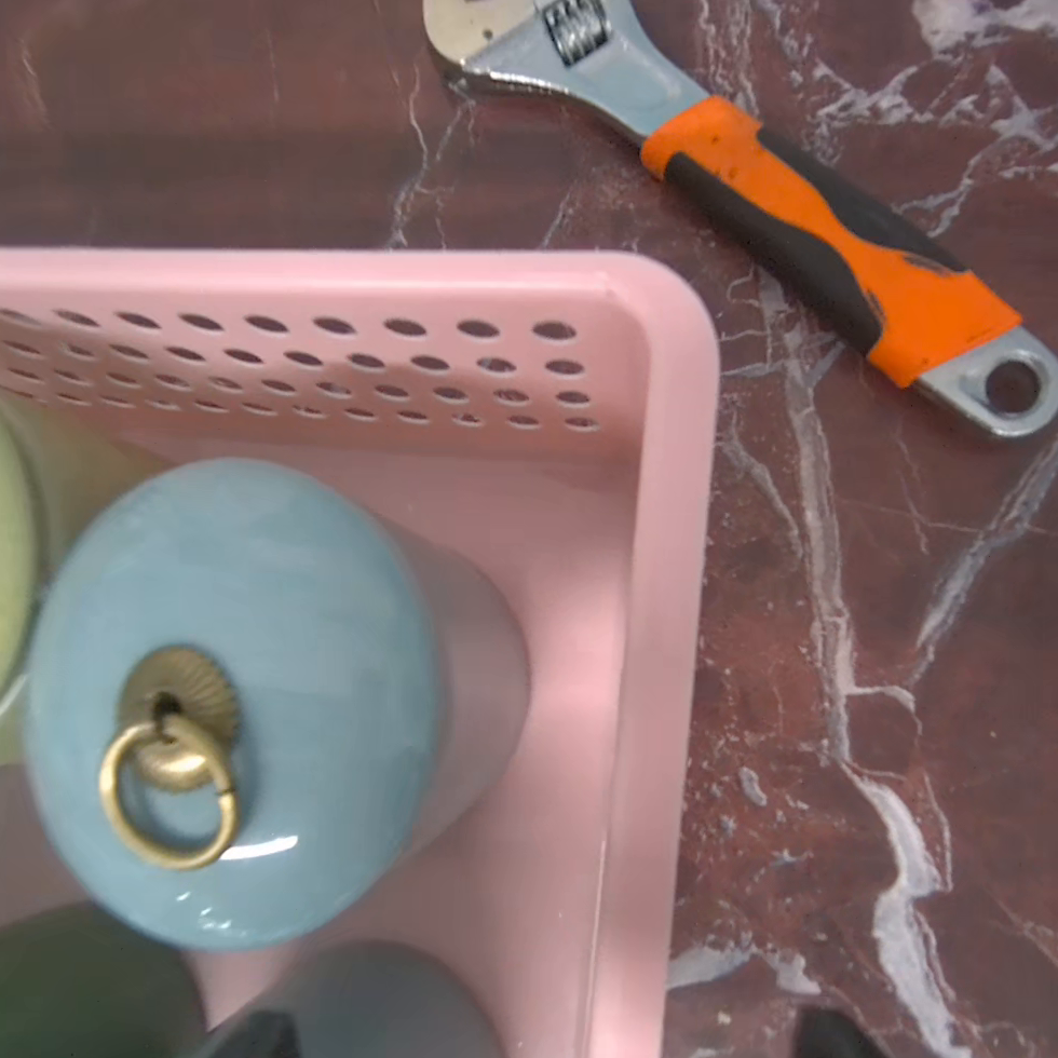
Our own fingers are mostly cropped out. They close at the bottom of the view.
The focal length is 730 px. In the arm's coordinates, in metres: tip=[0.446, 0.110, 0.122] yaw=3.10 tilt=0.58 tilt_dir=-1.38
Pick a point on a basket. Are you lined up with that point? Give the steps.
Basket: at (490, 392)
Going straight down, the gripper lands at: (601, 874)
Gap right in the image: about -0.023 m
Gap up in the image: about 0.109 m
Image right, in the arm's axes = (cos(yaw), sin(yaw)) = (cos(3.10), sin(3.10)) = (-0.999, 0.042)
Image up, in the arm's axes = (-sin(yaw), cos(yaw)) = (-0.042, -0.999)
Move = gap right * image right + gap up * image up = -0.023 * (-0.999, 0.042) + 0.109 * (-0.042, -0.999) = (0.018, -0.110) m
Goal = tip + move = (0.446, 0.110) + (0.018, -0.110) = (0.464, 0.000) m
Length of the move = sqrt(0.018^2 + (-0.110)^2) = 0.111 m
Lined up (within 0.02 m)? 0.111 >= 0.02, so no
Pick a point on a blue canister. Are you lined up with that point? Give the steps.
Blue canister: at (282, 672)
Going straight down, the gripper lands at: (601, 874)
Gap right in the image: about -0.045 m
Gap up in the image: about 0.046 m
Image right, in the arm's axes = (cos(yaw), sin(yaw)) = (cos(3.10), sin(3.10)) = (-0.999, 0.042)
Image up, in the arm's axes = (-sin(yaw), cos(yaw)) = (-0.042, -0.999)
Move = gap right * image right + gap up * image up = -0.045 * (-0.999, 0.042) + 0.046 * (-0.042, -0.999) = (0.043, -0.048) m
Goal = tip + move = (0.446, 0.110) + (0.043, -0.048) = (0.489, 0.062) m
Length of the move = sqrt(0.043^2 + (-0.048)^2) = 0.064 m
Lined up (within 0.02 m)? 0.064 >= 0.02, so no
